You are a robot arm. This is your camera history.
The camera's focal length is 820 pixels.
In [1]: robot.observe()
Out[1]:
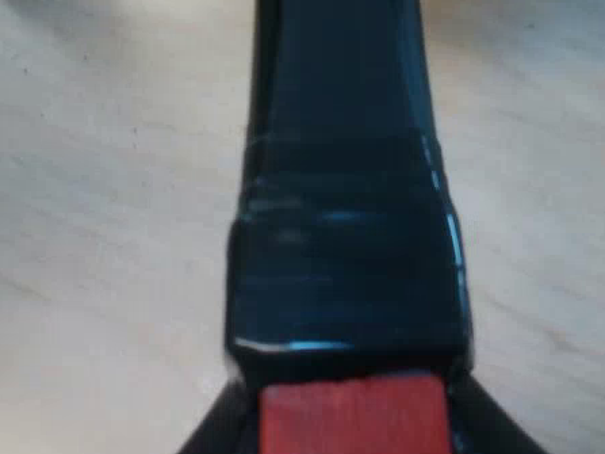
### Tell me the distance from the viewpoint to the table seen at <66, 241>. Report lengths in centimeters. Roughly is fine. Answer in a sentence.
The estimated depth of the table seen at <66, 241> from the camera is 26 centimetres.

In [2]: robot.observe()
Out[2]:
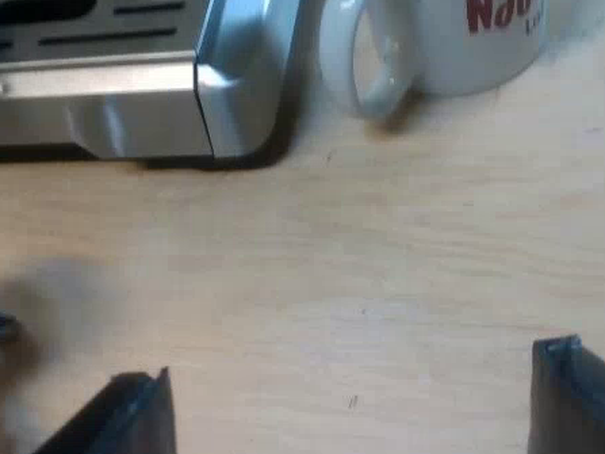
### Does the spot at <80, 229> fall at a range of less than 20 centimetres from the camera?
No

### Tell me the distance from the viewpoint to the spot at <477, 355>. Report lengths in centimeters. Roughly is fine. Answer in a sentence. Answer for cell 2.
Seen from the camera, the spot at <477, 355> lies at a depth of 30 centimetres.

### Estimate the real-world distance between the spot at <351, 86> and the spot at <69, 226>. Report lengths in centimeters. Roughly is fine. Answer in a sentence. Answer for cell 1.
In the real scene, the spot at <351, 86> and the spot at <69, 226> are separated by 18 centimetres, point to point.

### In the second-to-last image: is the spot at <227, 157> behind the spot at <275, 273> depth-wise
Yes

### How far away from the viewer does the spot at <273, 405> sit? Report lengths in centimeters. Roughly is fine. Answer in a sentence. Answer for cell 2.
The spot at <273, 405> appears at a camera distance of 31 centimetres.

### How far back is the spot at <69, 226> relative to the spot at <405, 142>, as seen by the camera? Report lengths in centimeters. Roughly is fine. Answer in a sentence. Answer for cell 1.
Along the optical axis, the spot at <69, 226> is offset behind the spot at <405, 142> by 16 centimetres.

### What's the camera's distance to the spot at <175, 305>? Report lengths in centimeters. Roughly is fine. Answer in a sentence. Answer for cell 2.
The spot at <175, 305> sits 35 centimetres from the camera.

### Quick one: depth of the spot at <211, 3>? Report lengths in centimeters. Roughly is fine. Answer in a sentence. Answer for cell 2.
Seen from the camera, the spot at <211, 3> lies at a depth of 36 centimetres.

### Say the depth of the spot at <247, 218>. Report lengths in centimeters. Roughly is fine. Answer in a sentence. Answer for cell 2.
The spot at <247, 218> lies at roughly 37 centimetres from the camera.

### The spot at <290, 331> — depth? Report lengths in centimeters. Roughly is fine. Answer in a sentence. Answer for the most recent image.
Judging by eye, the spot at <290, 331> is 33 centimetres from the camera.

